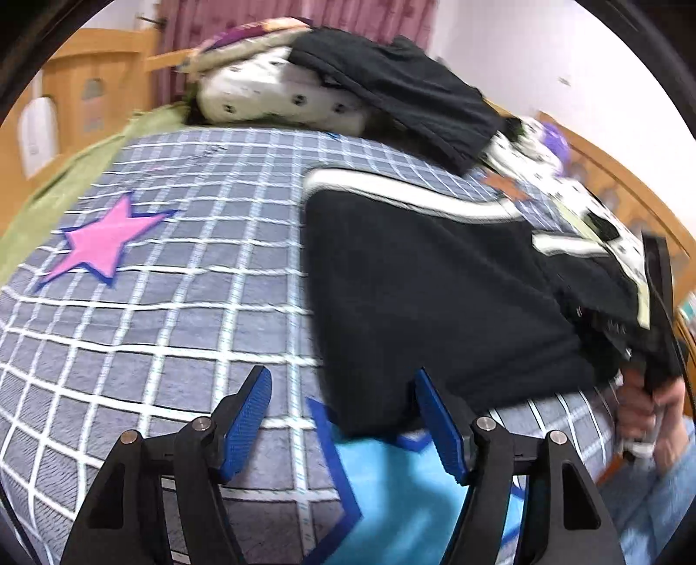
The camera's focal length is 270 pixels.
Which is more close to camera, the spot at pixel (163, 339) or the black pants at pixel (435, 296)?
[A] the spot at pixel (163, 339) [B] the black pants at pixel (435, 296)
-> [A]
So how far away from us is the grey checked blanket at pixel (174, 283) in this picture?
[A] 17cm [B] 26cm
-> [A]
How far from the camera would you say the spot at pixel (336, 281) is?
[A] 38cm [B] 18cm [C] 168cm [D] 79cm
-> [B]
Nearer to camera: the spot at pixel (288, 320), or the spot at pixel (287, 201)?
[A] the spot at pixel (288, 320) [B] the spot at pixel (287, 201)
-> [A]
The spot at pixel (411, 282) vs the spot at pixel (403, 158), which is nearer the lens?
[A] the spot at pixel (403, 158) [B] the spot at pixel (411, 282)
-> [B]
